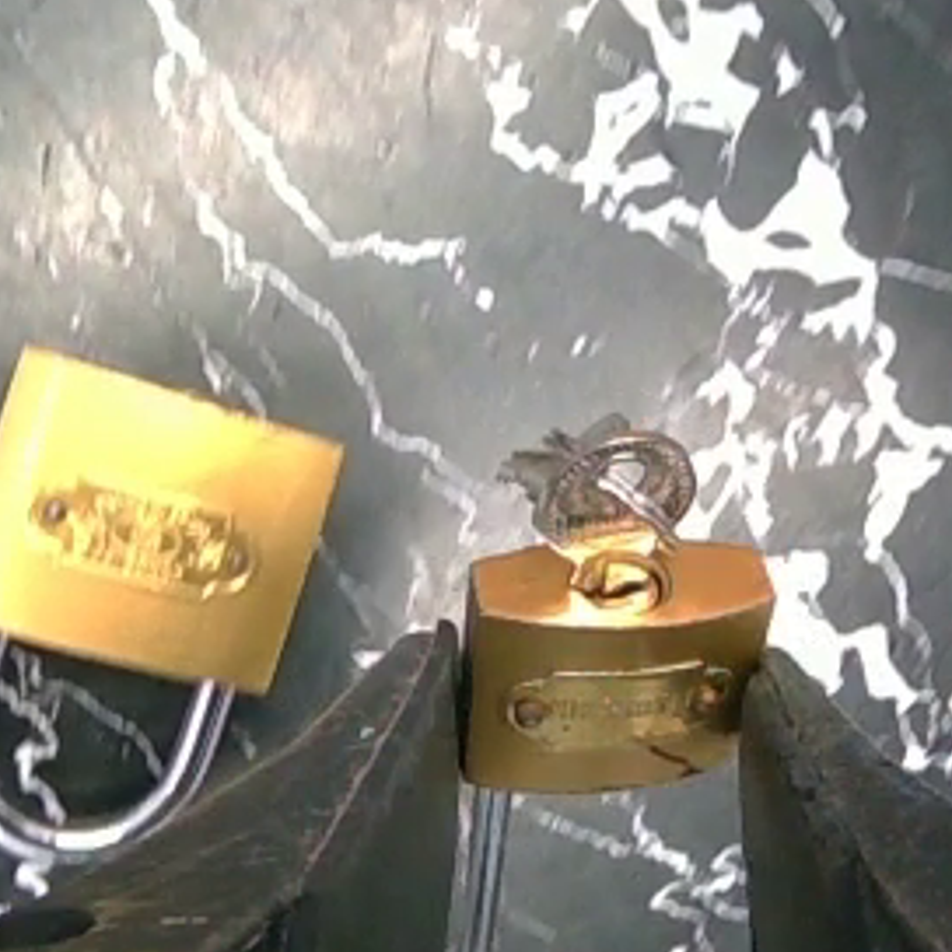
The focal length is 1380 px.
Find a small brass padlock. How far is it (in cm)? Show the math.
Pixel: (617, 638)
Edge pixels: (609, 787), (628, 431)
Apparent size = sqrt((628 - 609)**2 + (787 - 431)**2) = 357 px
Actual size ~ 3.6 cm
Distance from the camera = focal length * actual size / apparent size = 1380 * 3.6 / 357 = 13.9 cm
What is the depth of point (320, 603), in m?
0.22
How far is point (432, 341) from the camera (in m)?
0.22
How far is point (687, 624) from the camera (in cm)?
12.9
